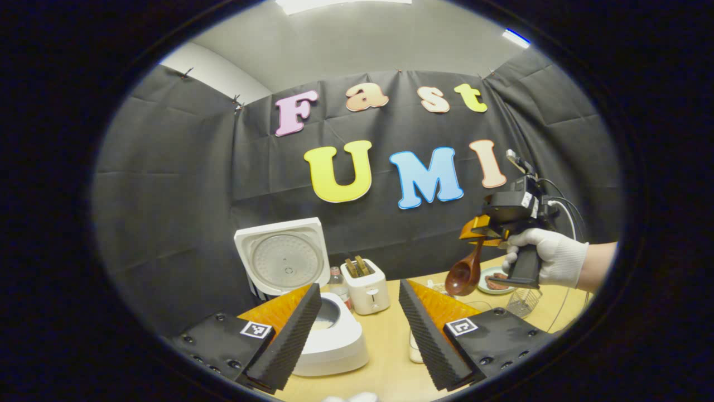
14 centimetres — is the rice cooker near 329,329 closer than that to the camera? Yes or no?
No
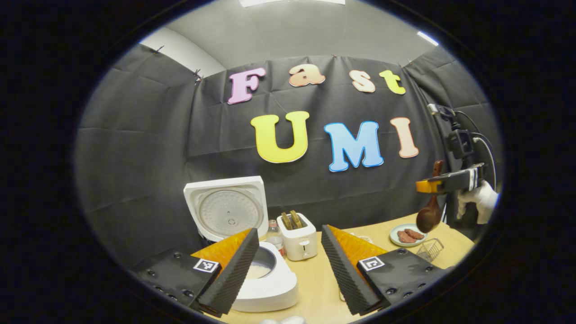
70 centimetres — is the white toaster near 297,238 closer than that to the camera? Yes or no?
Yes
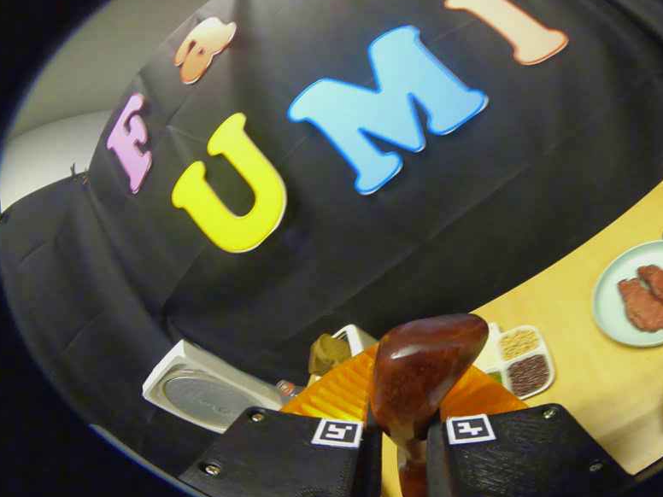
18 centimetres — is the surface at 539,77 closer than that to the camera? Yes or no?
No
